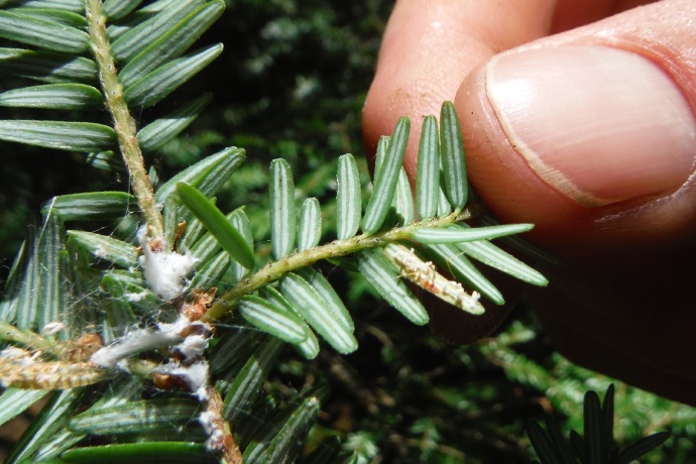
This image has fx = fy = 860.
Work out how far the fuzzy white clump at 140,342 is from the camera's viewpoint. Give it in cm.
Answer: 5.9 cm
